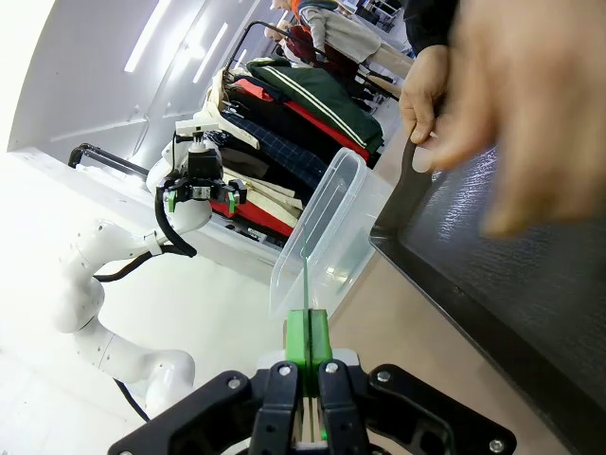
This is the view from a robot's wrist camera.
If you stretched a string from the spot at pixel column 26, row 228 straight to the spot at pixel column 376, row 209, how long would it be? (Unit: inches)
around 87.0 in

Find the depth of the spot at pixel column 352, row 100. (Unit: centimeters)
around 158.7 cm

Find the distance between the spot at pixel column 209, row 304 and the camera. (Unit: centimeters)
around 189.1 cm

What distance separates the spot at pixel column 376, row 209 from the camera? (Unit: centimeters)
around 53.4 cm

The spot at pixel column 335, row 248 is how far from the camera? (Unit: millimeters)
around 543 mm

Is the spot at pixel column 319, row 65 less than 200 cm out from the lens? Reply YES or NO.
NO

